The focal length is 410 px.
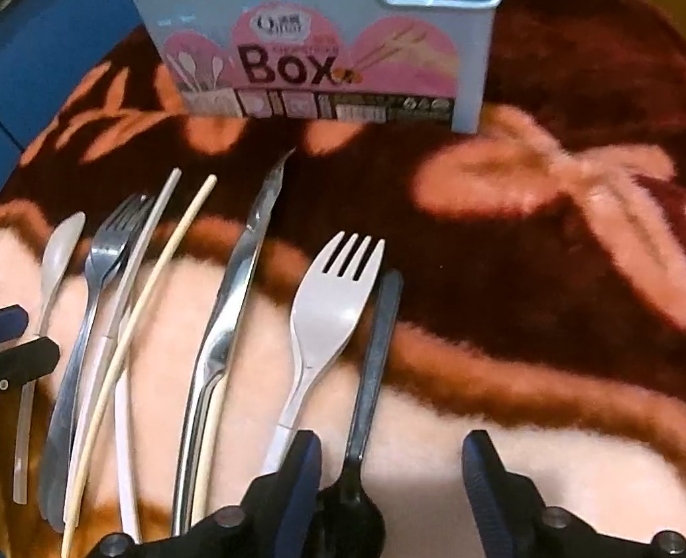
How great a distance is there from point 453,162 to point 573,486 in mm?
145

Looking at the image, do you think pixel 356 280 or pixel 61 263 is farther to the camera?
pixel 61 263

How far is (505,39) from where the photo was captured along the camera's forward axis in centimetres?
22.9

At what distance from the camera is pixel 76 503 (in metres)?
0.127

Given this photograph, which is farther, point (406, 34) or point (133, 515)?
point (406, 34)

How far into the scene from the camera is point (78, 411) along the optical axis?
6.08 inches

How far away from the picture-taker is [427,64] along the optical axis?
0.167 meters

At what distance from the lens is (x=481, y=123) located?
0.214 meters

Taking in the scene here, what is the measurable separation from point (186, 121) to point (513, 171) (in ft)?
0.636

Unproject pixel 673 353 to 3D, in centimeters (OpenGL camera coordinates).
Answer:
(13.0, -2.5, -12.0)

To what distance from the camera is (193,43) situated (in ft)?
0.605

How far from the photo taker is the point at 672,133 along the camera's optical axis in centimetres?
17.9

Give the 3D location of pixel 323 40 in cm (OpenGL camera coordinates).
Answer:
(-1.2, 11.2, -16.7)

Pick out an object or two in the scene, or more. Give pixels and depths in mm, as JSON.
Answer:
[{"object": "light blue utensil box", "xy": [321, 10], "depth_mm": 153}, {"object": "white fork", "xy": [338, 302], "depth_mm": 145}, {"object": "black spoon", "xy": [364, 409], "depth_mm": 130}]

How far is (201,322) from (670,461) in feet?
0.637

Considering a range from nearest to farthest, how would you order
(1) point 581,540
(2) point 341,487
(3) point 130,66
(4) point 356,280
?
1. (1) point 581,540
2. (2) point 341,487
3. (4) point 356,280
4. (3) point 130,66

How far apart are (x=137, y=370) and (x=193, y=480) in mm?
56

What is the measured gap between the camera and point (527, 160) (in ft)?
0.570
